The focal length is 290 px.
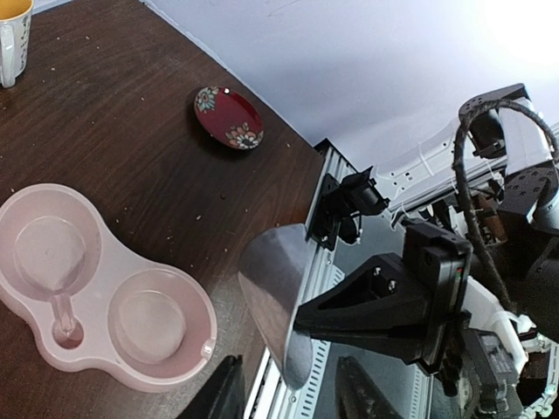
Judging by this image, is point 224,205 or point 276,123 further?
point 276,123

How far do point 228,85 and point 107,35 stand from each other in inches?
11.36

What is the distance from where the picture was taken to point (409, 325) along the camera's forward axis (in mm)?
153

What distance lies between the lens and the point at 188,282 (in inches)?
12.89

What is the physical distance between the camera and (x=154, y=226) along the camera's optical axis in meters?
0.376

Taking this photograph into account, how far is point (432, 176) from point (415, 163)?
0.040m

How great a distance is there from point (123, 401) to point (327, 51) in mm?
731

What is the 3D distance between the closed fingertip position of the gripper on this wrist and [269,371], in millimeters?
354

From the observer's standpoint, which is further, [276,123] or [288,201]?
[276,123]

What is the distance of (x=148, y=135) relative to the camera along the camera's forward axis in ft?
1.382

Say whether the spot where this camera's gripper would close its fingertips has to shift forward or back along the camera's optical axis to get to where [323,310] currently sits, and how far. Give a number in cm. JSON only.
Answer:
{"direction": "forward", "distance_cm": 7.2}

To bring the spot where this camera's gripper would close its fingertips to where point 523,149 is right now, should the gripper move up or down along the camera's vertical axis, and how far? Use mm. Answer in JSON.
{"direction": "up", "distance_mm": 127}

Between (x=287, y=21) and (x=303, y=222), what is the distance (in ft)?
1.476

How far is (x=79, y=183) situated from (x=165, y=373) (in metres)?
0.261

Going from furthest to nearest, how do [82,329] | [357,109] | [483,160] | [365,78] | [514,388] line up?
[357,109] > [365,78] > [483,160] > [82,329] > [514,388]

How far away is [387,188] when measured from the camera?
51.2cm

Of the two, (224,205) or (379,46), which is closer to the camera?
(224,205)

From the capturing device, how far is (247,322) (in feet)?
1.349

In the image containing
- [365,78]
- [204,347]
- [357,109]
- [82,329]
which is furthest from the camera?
[357,109]

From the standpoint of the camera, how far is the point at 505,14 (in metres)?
0.403

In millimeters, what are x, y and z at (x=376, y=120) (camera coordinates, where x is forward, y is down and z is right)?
(684, -243, 222)

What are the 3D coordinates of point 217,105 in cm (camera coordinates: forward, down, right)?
(53.9, -22.3, -13.6)

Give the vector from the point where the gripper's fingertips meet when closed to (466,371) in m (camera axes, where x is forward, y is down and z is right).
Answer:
(0.008, 0.015, 0.078)

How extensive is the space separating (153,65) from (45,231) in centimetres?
38.1

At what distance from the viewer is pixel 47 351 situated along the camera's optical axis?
0.193 meters

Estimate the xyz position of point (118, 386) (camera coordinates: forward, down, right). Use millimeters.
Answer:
(261, 192, -193)

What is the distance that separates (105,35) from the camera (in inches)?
16.58
